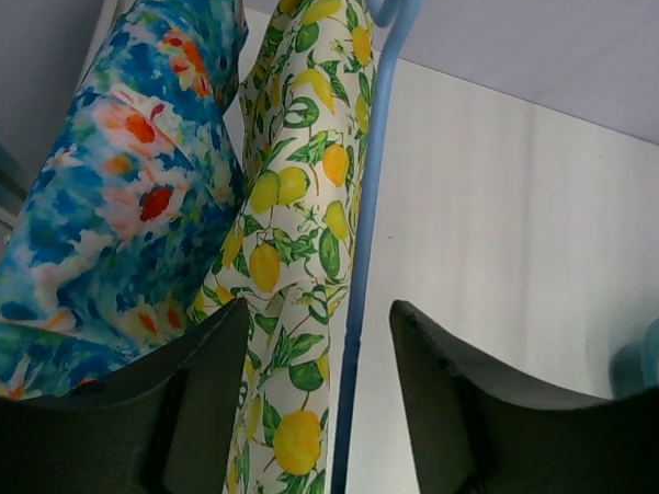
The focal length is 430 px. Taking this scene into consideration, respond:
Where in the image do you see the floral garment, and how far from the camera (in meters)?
(131,172), 0.196 meters

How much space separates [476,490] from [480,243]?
526 mm

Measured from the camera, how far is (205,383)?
0.310 feet

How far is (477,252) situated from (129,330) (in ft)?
1.493

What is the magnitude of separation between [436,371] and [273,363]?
10.3cm

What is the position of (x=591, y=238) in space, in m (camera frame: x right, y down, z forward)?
(0.376, -0.012, 0.609)

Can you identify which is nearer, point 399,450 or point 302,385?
point 302,385

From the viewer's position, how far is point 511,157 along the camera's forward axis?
0.614 m

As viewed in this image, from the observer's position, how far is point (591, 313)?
57.5 cm

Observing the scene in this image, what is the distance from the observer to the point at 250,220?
215 millimetres

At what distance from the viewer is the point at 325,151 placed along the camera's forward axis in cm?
21.1

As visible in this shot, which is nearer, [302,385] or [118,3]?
[302,385]

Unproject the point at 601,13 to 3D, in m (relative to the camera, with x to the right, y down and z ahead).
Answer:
(0.312, -0.268, 0.490)

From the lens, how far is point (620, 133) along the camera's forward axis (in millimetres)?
677

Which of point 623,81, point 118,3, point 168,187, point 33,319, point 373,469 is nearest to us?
point 33,319

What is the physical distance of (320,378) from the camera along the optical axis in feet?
0.590

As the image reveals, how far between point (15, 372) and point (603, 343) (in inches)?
25.14

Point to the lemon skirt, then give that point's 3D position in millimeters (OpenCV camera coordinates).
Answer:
(295, 205), at (-16, -19, 200)

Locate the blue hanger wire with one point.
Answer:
[365,205]

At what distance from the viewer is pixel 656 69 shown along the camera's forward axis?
0.552m
